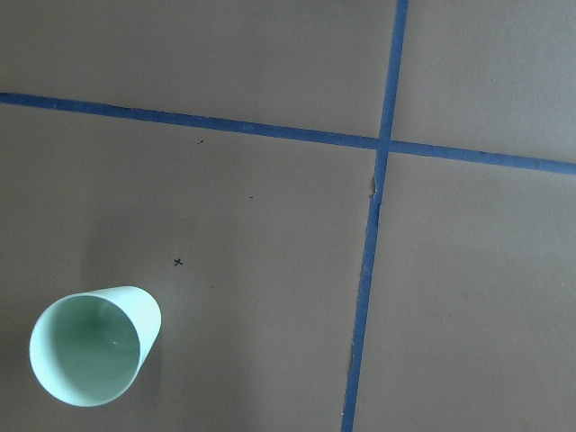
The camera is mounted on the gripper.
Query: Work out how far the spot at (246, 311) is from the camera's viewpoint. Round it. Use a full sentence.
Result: From the lens, the spot at (246, 311) is about 37 centimetres away.
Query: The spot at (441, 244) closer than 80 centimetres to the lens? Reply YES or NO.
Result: YES.
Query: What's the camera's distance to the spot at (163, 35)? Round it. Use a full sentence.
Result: The range from the camera to the spot at (163, 35) is 36 centimetres.
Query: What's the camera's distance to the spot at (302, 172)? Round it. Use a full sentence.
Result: The camera is separated from the spot at (302, 172) by 36 centimetres.
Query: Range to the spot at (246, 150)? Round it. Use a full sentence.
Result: The spot at (246, 150) has a depth from the camera of 36 centimetres.
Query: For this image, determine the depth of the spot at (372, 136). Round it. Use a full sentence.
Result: The estimated depth of the spot at (372, 136) from the camera is 36 centimetres.
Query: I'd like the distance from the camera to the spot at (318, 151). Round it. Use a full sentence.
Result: The camera sees the spot at (318, 151) at a depth of 36 centimetres.
